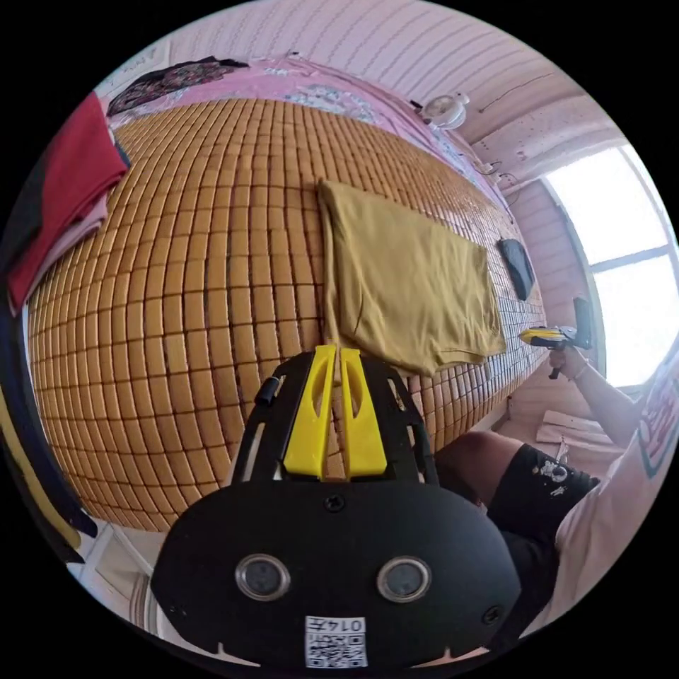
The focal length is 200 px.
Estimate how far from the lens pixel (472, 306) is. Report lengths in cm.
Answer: 47.8
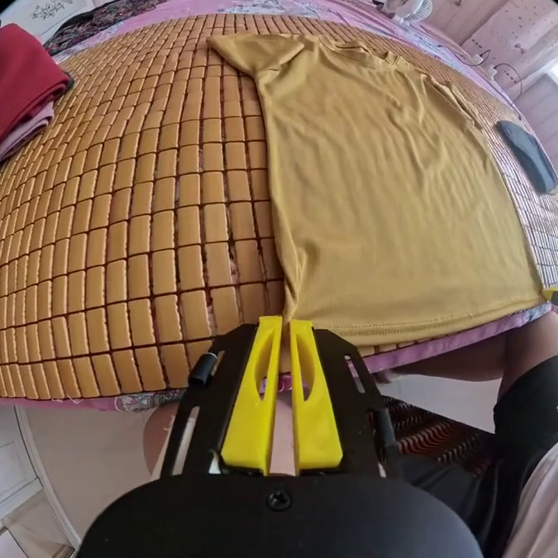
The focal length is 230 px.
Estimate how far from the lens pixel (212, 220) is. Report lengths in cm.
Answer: 26.8
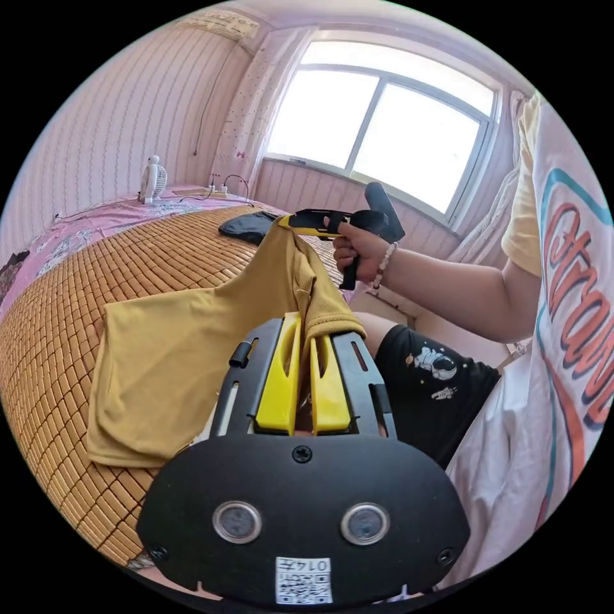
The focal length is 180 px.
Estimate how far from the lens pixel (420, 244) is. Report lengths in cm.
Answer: 162.6
